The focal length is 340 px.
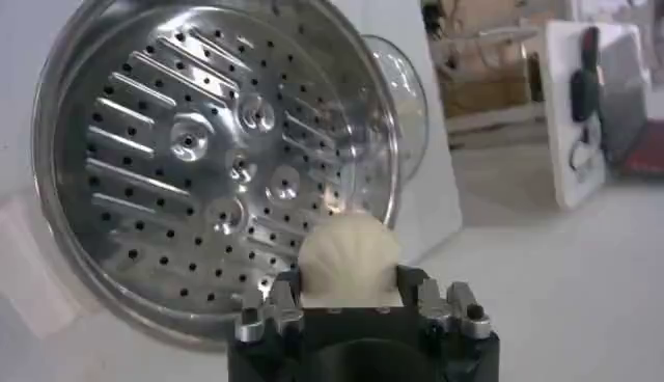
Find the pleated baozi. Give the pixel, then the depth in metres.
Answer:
(348, 258), 0.193 metres

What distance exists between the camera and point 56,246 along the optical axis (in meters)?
0.198

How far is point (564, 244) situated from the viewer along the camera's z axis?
0.597m

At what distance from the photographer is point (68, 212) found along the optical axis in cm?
24.2

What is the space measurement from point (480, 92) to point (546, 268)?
71.94 inches

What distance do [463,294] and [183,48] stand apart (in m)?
0.290

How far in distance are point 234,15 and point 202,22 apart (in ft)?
0.107

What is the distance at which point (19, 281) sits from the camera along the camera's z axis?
0.639 ft

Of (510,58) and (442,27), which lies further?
(510,58)

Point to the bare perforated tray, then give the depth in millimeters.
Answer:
[209, 157], 305 millimeters

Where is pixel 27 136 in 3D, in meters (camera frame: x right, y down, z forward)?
(-0.311, -0.060, 0.338)

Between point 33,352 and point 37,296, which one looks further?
point 33,352

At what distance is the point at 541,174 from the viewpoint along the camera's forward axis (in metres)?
1.040

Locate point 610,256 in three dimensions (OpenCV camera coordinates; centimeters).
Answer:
(42.9, 9.4, 51.8)

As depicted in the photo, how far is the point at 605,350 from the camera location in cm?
35.8

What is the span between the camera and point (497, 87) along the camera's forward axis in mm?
2258

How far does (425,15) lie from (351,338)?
207.6cm

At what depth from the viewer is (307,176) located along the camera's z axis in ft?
1.211

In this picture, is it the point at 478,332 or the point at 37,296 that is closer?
the point at 478,332
